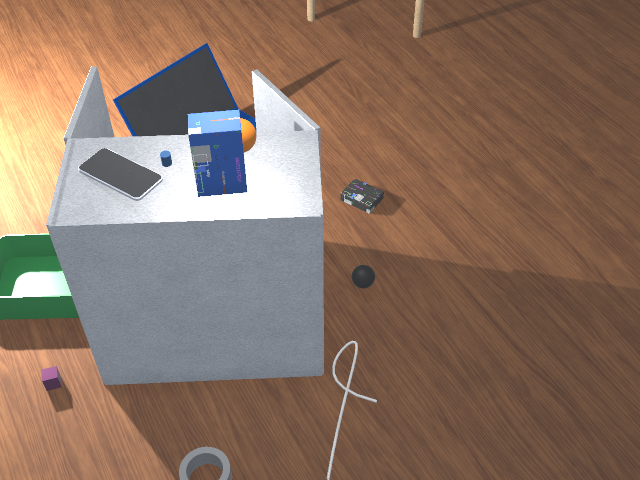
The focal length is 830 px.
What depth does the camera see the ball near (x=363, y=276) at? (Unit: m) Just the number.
2.05
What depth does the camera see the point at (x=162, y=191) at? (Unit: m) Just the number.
1.57
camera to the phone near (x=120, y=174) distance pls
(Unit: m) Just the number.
1.59
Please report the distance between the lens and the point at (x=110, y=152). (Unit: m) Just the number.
1.64
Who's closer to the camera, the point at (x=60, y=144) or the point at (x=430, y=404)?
point at (x=430, y=404)
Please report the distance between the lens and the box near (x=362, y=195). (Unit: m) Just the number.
2.28
